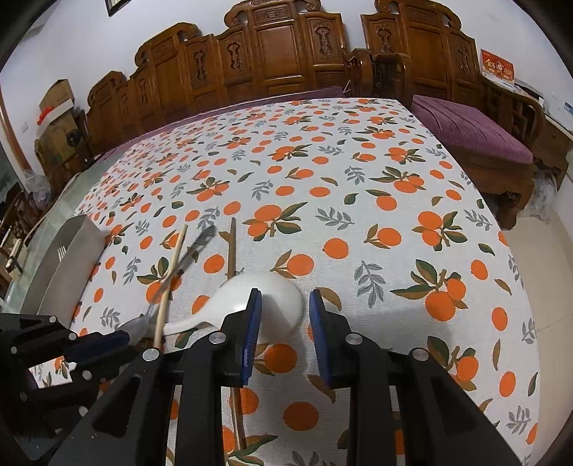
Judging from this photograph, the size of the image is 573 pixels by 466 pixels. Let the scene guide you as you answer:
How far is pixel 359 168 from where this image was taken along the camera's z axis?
0.841ft

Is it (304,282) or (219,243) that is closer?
(304,282)

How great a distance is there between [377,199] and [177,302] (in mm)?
217

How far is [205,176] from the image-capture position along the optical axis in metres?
0.307

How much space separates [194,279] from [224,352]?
0.131m

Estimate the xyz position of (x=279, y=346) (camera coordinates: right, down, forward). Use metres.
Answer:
(-0.005, 0.077, 0.136)

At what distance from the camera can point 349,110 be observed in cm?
40.9

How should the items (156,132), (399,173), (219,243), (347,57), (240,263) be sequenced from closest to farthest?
1. (240,263)
2. (219,243)
3. (399,173)
4. (347,57)
5. (156,132)

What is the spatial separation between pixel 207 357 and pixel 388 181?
0.801ft

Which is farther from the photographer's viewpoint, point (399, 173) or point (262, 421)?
point (399, 173)

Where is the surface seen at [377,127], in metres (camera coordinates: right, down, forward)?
(0.157, -0.185, 0.333)

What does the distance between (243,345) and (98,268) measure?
0.938ft

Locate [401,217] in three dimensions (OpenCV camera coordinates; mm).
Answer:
(111, -15, 193)

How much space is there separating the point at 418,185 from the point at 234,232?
8.35 inches

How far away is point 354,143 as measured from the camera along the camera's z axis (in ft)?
0.985

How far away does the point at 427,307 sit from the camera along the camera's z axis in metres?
0.133

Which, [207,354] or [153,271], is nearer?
[207,354]

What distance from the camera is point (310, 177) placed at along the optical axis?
0.838ft

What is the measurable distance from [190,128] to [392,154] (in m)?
0.516

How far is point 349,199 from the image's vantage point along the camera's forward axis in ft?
0.725

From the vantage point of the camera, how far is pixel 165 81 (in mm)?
1013

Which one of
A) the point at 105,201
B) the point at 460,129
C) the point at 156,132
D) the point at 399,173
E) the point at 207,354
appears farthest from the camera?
the point at 156,132

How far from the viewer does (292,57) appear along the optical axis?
2.908ft
